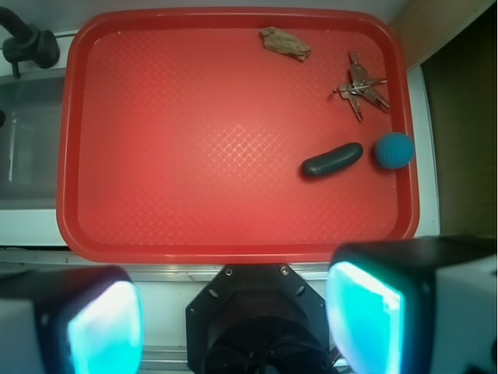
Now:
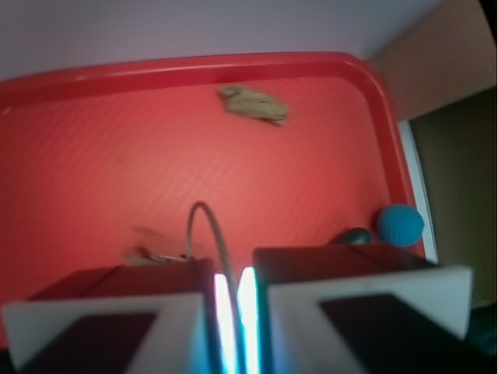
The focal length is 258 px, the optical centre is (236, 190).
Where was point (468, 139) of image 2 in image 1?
[466, 83]
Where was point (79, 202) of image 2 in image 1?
[154, 93]
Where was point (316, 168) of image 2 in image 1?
[328, 97]
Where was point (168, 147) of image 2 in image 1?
[217, 66]
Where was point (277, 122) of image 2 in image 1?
[300, 58]
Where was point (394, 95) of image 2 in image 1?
[404, 47]
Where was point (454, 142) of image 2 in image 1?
[455, 88]
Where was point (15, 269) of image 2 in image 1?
[105, 128]
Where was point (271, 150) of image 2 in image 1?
[293, 78]
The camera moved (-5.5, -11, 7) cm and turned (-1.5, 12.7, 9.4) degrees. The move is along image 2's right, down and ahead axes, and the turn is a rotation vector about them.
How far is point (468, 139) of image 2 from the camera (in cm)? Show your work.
In image 1: (466, 83)
Lens distortion: too large to triangulate
Estimated depth: about 22.7 cm
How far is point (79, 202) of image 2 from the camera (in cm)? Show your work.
In image 1: (154, 93)
Lens distortion: small
With the camera's turn undone = (154, 93) rotated by (1.5, -12.7, -9.4) degrees = (66, 95)
Disparity in y = 95 - 202 = -107 px
Pixels from centre = 95 - 190 = -95 px
Depth = (focal length * move down - pixels from centre * move ahead) / disparity = (258 * (-11) - (-95) * 7) / (-107) = (-2838 - (-665)) / (-107) = -2173 / (-107) = 20.3 cm
